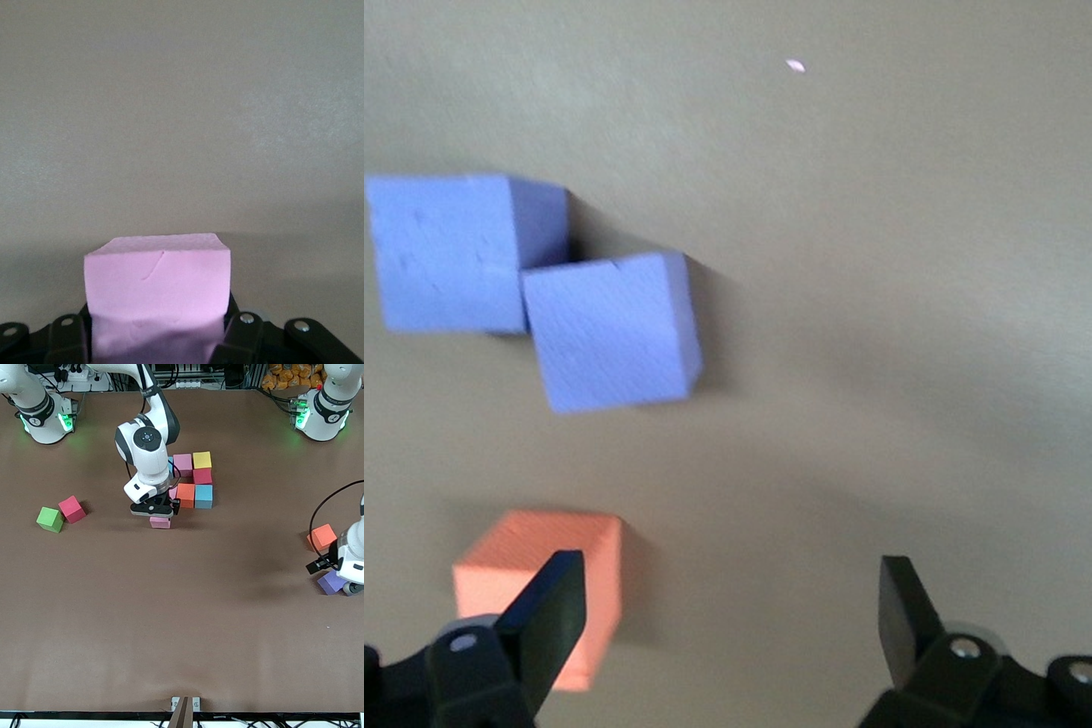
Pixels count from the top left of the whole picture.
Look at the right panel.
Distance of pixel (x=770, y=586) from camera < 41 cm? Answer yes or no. Yes
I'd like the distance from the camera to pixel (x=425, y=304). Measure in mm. About 249 mm
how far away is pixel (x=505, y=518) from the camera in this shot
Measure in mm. About 324 mm
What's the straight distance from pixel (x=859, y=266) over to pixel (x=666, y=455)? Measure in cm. About 14.1 cm
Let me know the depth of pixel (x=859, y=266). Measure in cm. About 28.7 cm
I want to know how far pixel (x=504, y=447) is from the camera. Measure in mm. About 325 mm
